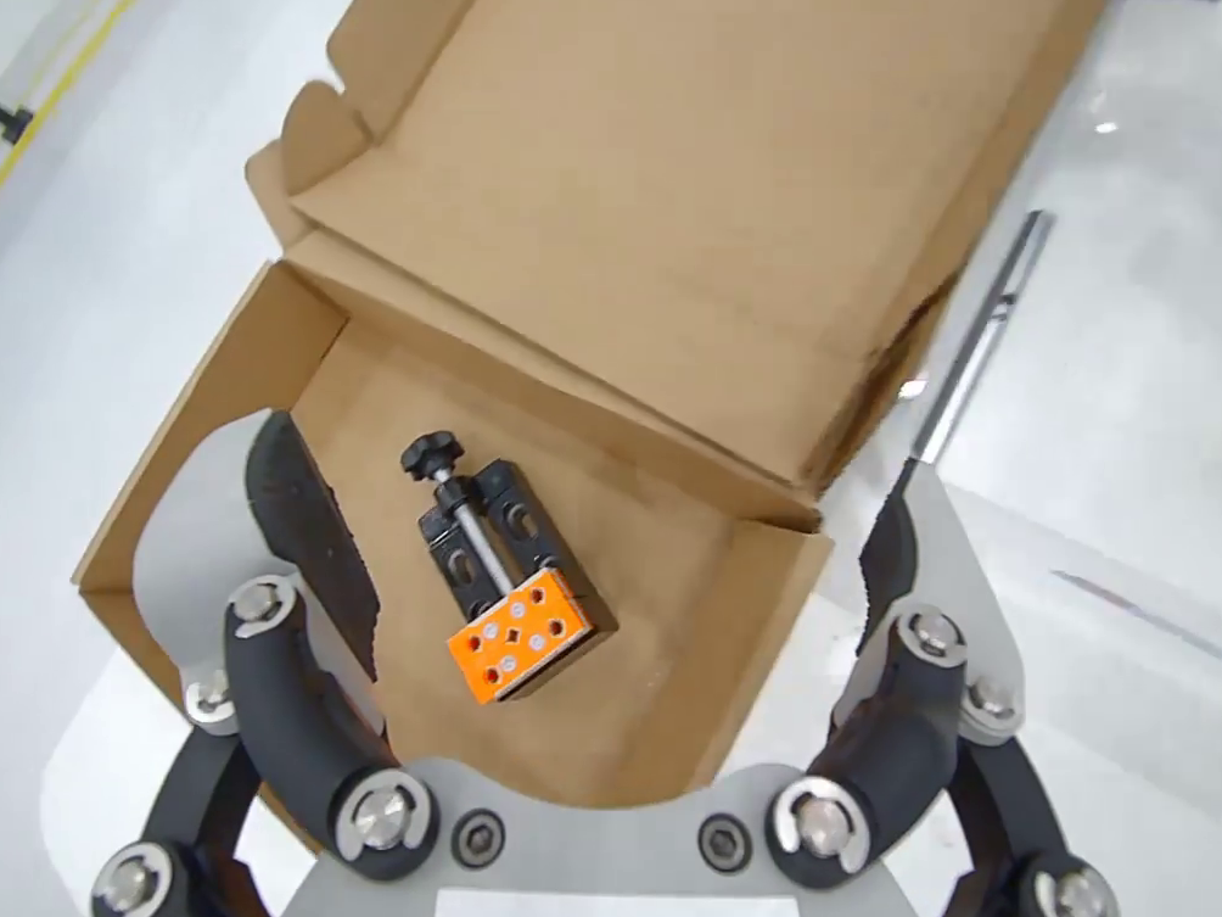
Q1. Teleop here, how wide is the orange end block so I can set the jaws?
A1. 3.1 centimetres.

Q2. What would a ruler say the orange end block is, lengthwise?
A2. 5.8 centimetres.

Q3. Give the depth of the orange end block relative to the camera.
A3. 24.5 centimetres.

